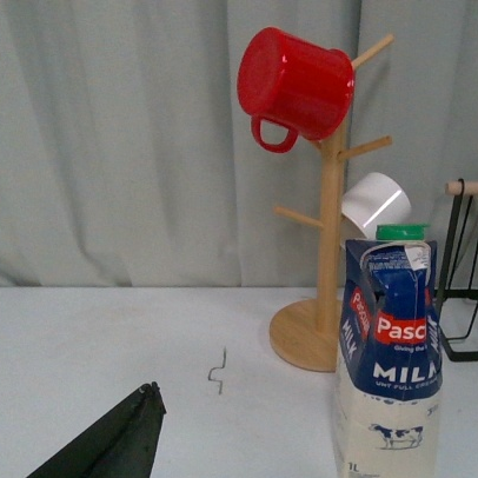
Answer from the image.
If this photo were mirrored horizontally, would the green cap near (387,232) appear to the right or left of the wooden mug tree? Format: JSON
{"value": "left"}

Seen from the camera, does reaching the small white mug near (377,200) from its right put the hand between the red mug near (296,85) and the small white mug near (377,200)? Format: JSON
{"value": "no"}

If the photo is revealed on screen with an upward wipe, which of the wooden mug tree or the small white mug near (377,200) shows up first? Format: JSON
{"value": "the wooden mug tree"}

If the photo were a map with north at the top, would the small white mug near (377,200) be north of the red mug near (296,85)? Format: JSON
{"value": "no"}

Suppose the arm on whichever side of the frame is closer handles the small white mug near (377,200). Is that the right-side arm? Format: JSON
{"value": "yes"}

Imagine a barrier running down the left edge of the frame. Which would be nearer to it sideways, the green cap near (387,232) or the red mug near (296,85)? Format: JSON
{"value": "the red mug"}

